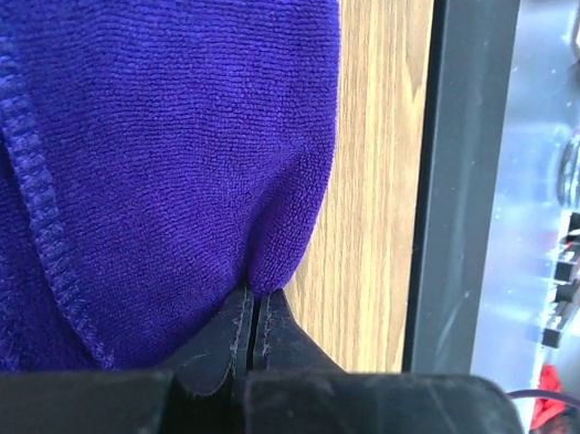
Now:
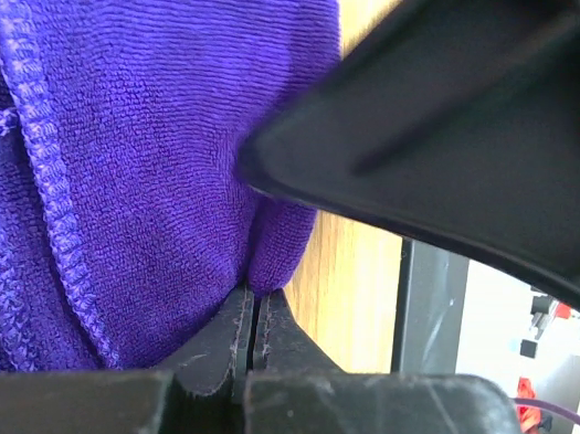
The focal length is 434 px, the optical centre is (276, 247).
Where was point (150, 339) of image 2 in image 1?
[145, 342]
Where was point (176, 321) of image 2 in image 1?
[171, 324]
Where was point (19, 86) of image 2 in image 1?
[2, 102]
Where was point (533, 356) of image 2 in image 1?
[555, 345]
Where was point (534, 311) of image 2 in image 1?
[557, 300]
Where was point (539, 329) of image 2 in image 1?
[563, 318]
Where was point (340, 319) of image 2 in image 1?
[348, 316]
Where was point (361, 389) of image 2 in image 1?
on the gripper
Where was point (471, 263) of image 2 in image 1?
[488, 254]
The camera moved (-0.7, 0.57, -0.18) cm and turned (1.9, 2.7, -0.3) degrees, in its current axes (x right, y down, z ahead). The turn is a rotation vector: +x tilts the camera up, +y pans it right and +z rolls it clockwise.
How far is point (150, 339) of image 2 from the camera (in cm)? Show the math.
Same point in image 1: (145, 342)
Lens distortion: small
Corrected for the turn = (145, 342) rotated by (-1.9, -2.7, 0.3) degrees = (121, 358)
Shift in x = 121 - 150 = -29 px
Pixels from centre = 121 - 276 = -155 px
Depth = (focal length * move right - pixels from centre * move ahead) / shift = (434 * (-0.7) - (-155) * (-0.18)) / (-29) = (-303.8 - 27.9) / (-29) = -331.7 / (-29) = 11.4 cm
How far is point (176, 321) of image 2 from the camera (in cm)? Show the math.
Same point in image 1: (171, 324)
Lens distortion: small
Corrected for the turn = (171, 324) rotated by (-1.9, -2.7, 0.3) degrees = (148, 339)
Shift in x = 148 - 176 = -28 px
Pixels from centre = 148 - 276 = -128 px
Depth = (focal length * move right - pixels from centre * move ahead) / shift = (434 * (-0.7) - (-128) * (-0.18)) / (-28) = (-303.8 - 23.04) / (-28) = -326.84 / (-28) = 11.7 cm
